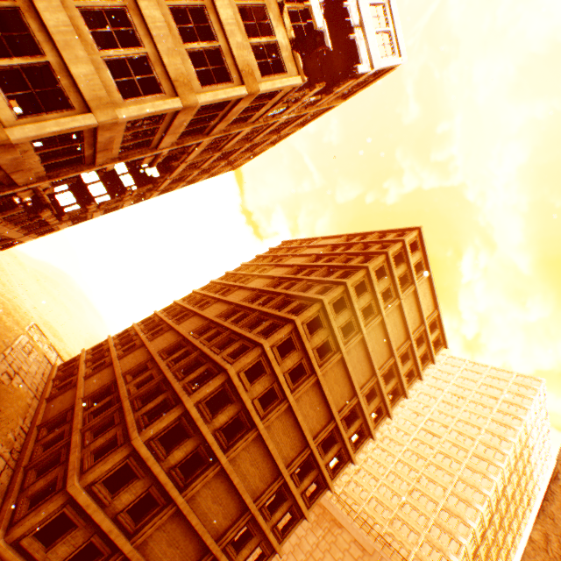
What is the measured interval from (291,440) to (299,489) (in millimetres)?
4459

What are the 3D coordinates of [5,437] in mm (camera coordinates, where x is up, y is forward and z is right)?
(-9808, 17484, -17129)

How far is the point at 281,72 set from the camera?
1397 cm

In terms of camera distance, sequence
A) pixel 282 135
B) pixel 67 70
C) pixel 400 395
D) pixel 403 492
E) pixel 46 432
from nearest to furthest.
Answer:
pixel 67 70 → pixel 46 432 → pixel 282 135 → pixel 400 395 → pixel 403 492

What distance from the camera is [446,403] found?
64.6 m

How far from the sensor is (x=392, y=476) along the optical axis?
55.1 metres

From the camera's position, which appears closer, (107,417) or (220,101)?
(220,101)

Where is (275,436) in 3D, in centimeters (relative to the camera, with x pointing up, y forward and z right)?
(-1163, 2084, -36)

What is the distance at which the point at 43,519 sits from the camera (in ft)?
44.1

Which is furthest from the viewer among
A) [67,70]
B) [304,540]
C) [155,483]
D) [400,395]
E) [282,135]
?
[304,540]

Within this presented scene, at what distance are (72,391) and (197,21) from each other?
29034 mm

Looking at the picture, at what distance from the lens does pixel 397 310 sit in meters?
28.5

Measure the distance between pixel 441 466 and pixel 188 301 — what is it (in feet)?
184

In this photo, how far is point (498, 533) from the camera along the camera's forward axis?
165 feet

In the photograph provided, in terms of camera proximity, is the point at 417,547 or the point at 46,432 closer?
the point at 46,432

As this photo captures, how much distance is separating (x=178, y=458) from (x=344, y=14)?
27844mm

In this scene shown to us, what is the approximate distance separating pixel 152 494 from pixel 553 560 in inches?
763

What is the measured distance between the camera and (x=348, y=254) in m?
30.5

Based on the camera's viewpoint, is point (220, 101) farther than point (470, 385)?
No

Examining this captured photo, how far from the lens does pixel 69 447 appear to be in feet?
56.9

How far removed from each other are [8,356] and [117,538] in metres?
19.0

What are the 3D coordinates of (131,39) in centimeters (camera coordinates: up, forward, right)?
(989, 1148, -608)

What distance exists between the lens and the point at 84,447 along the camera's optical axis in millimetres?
16750
